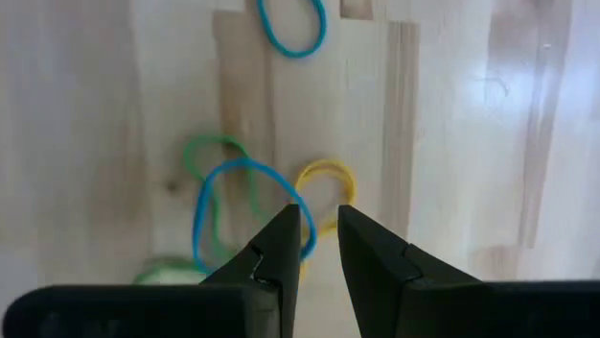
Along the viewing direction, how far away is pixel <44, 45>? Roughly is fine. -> 113 mm
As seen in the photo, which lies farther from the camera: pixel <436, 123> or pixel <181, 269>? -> pixel <436, 123>
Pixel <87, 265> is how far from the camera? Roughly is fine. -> 130 mm
